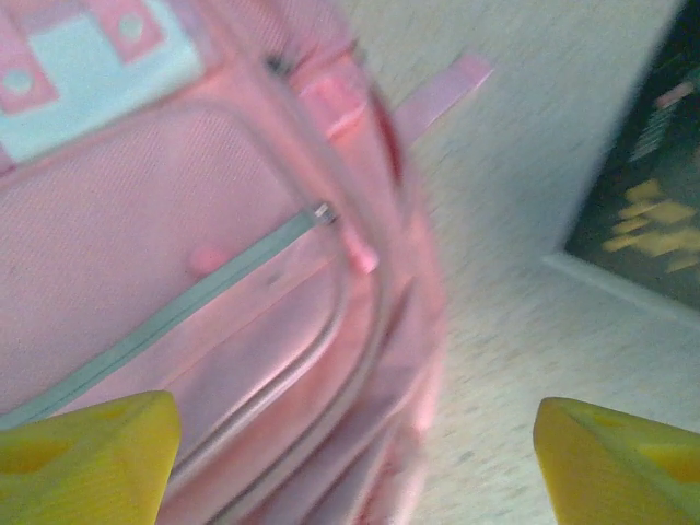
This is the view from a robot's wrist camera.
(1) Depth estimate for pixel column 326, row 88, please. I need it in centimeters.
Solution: 23.4cm
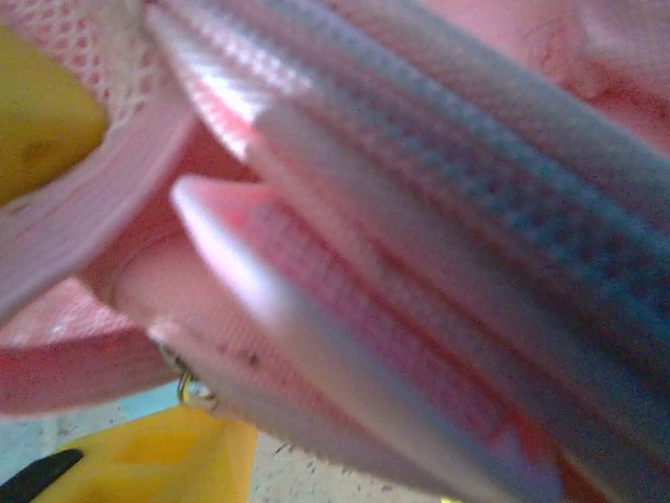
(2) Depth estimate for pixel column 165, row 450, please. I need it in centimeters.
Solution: 7.3cm
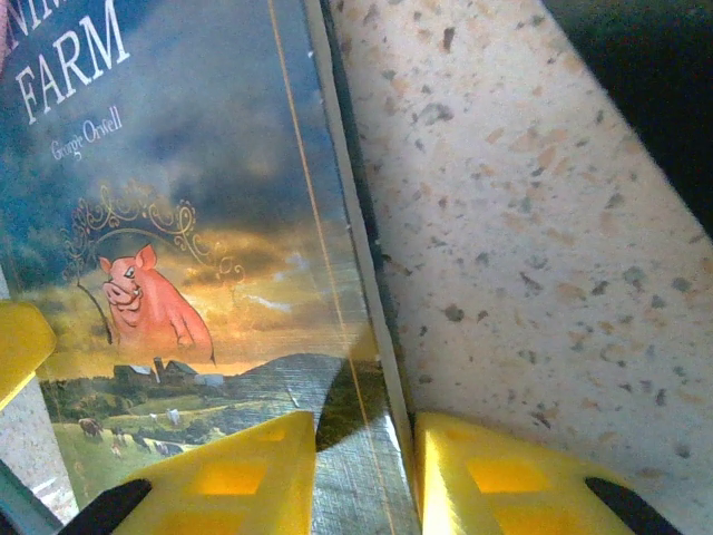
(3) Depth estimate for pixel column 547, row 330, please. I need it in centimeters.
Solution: 7.4cm
